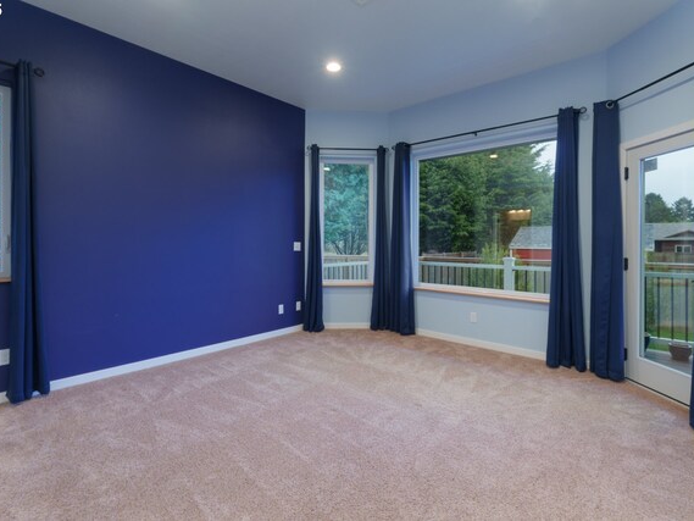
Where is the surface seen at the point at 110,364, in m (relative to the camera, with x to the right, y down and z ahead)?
(-2.04, 0.89, 3.17)

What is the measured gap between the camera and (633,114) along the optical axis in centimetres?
315

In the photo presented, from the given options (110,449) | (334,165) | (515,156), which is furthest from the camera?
(334,165)

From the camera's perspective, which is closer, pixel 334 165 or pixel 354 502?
pixel 354 502

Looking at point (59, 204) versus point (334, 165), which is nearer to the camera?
point (59, 204)

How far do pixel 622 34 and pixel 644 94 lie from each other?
0.57 m

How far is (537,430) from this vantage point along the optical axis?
93.3 inches

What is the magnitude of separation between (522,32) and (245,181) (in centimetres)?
297

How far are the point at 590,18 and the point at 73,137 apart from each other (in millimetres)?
4133

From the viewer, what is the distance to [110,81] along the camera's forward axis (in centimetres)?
313

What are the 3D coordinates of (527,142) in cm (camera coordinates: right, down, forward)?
(189, -124, 400)

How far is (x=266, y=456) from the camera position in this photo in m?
2.03

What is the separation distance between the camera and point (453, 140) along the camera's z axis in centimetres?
445

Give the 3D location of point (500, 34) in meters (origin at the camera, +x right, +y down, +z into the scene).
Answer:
(1.26, -1.85, 3.12)

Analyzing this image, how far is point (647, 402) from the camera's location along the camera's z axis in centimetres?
281

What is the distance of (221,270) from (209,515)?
272 cm

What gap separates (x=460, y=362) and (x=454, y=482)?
1.92m

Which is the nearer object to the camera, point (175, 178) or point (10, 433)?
point (10, 433)

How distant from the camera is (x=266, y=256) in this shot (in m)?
4.46

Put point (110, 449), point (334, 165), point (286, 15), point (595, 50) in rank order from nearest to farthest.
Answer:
1. point (110, 449)
2. point (286, 15)
3. point (595, 50)
4. point (334, 165)

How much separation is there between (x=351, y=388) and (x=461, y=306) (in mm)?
1986

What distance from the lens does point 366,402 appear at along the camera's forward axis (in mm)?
2751

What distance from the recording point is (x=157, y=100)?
3.44m
